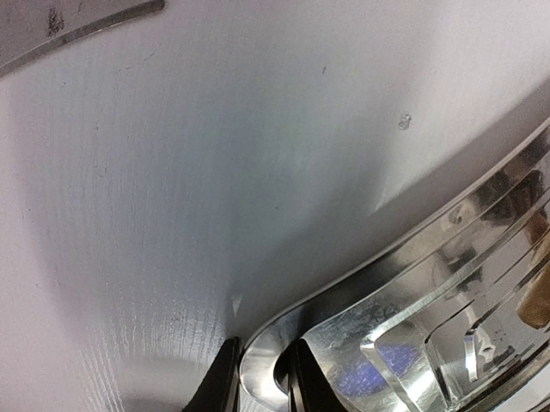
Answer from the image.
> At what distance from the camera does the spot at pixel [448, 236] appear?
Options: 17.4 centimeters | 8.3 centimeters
8.3 centimeters
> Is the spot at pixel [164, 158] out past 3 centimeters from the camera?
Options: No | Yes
Yes
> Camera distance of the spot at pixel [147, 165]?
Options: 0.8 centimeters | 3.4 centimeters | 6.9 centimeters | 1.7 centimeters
6.9 centimeters
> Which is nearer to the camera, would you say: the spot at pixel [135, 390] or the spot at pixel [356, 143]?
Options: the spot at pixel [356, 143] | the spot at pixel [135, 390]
the spot at pixel [356, 143]
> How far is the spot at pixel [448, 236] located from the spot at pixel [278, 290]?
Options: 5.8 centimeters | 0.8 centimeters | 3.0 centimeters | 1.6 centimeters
5.8 centimeters
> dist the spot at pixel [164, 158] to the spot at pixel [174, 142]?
0.5 centimeters
